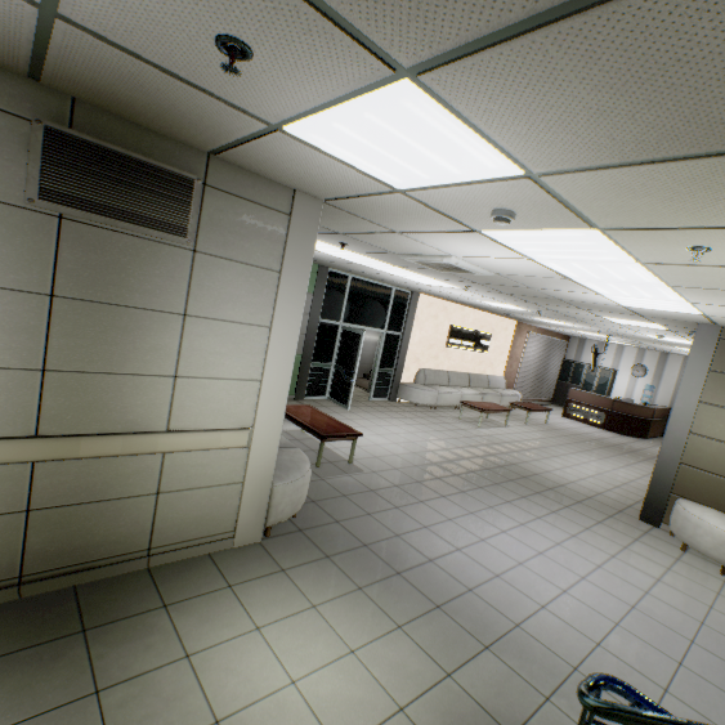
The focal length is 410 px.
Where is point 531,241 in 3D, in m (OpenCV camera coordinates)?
(1.47, -1.05, 3.58)

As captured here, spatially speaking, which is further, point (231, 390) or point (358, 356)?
point (358, 356)

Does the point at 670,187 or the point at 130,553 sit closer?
the point at 670,187

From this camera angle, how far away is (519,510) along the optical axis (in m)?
6.12

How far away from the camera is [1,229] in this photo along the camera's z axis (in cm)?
241

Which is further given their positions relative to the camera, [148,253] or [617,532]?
[617,532]

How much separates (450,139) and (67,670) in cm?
363

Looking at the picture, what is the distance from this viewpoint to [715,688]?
3.32 m

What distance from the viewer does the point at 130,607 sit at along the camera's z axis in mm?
2963

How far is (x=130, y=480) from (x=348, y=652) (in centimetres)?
206

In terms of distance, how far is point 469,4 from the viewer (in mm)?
1157

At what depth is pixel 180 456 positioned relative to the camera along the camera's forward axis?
3388mm

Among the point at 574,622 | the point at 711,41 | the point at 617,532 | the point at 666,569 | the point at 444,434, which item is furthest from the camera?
the point at 444,434

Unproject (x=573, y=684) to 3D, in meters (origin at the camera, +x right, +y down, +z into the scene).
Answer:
(1.59, 2.42, 3.07)

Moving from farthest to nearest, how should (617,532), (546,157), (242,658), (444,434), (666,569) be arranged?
(444,434), (617,532), (666,569), (242,658), (546,157)

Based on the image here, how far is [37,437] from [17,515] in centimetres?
57

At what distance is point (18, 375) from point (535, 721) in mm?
4019

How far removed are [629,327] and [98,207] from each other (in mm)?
10321

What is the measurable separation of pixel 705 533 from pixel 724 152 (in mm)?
5925

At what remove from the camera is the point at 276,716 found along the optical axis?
7.85 feet

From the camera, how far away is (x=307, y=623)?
314 cm

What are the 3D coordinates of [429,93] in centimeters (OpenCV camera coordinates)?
(27, -108, 166)

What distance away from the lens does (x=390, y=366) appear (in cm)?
1210
